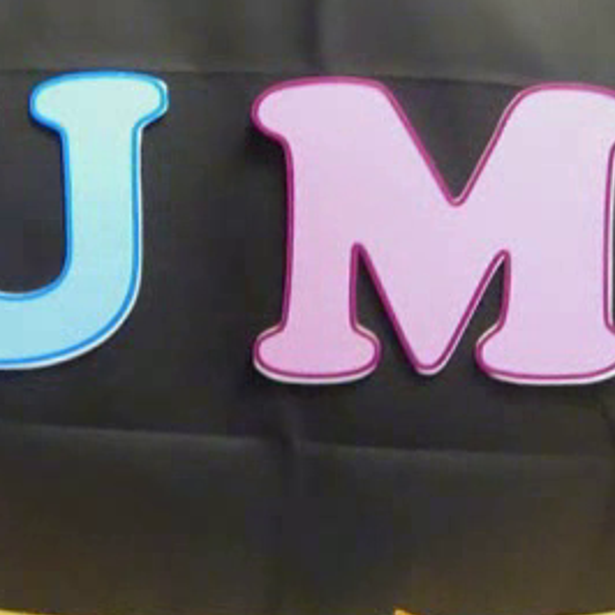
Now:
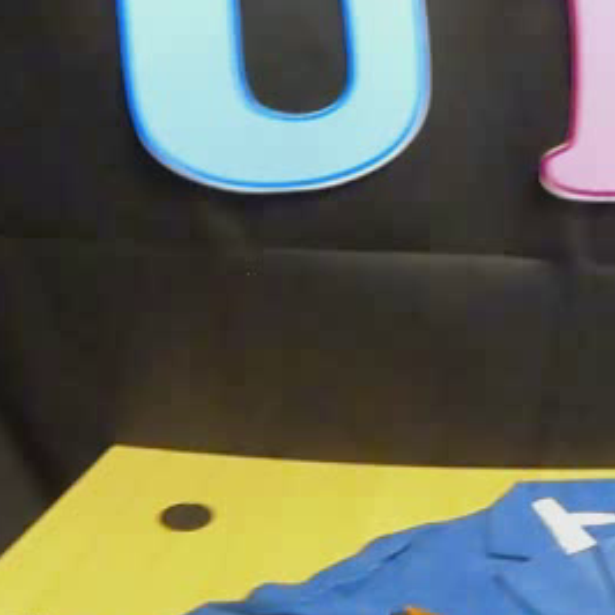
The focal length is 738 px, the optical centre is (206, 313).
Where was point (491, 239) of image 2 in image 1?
[207, 416]
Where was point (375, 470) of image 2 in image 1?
out of view
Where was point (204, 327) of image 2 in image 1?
out of view
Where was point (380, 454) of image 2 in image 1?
[109, 614]
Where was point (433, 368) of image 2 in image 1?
[152, 536]
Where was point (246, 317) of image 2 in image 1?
out of view
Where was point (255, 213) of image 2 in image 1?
out of view
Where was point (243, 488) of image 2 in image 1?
out of view
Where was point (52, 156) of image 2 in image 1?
out of view
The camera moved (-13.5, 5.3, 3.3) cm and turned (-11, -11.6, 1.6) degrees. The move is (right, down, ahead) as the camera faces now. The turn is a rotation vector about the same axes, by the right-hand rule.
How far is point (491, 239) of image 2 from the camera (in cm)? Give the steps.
Match in image 1: (207, 416)
Lens distortion: too large to triangulate
Estimated depth: about 67.3 cm
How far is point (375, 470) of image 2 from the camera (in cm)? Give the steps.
Match in image 1: out of view, so can't triangulate
Estimated depth: about 80.2 cm
